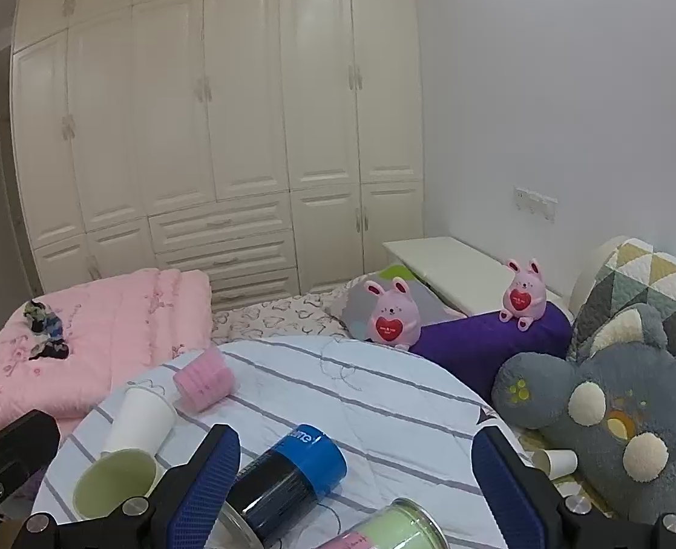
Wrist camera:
grey plush toy pixel	(621, 410)
pixel (428, 393) ↔ pixel (91, 432) distance	44.3 cm
pixel (576, 481) depth value	57.6 cm
